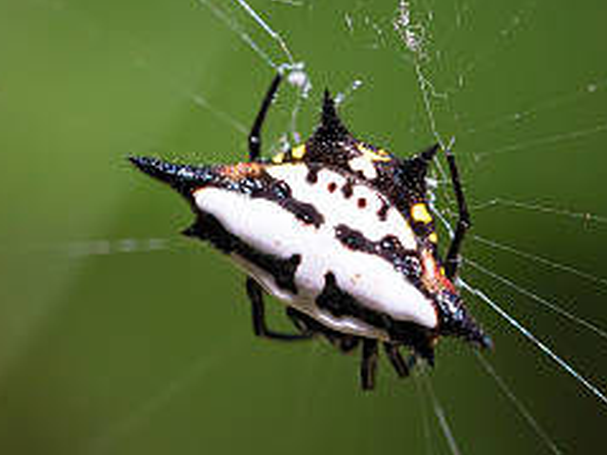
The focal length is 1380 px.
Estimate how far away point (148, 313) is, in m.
0.060
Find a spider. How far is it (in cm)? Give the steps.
Location: (333, 240)
Endpoints: (130, 158), (491, 344)
Size in the image = √((491 - 130)² + (344 - 158)²) = 406 px
True size ≈ 1.2 cm
Distance = focal length · true size / size in the image = 1380 · 1.2 / 406 = 4.1 cm
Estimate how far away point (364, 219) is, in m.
0.041
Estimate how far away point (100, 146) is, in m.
0.060
